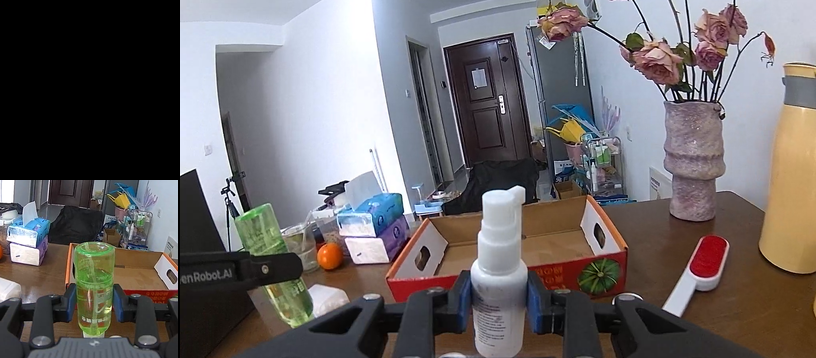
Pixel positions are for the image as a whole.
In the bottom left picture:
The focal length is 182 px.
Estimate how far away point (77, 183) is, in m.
4.619
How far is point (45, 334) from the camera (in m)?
0.064
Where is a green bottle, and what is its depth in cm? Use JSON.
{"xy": [94, 282], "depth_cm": 12.6}
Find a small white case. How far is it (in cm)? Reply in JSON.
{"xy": [0, 292], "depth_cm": 35.3}
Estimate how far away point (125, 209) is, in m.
2.565
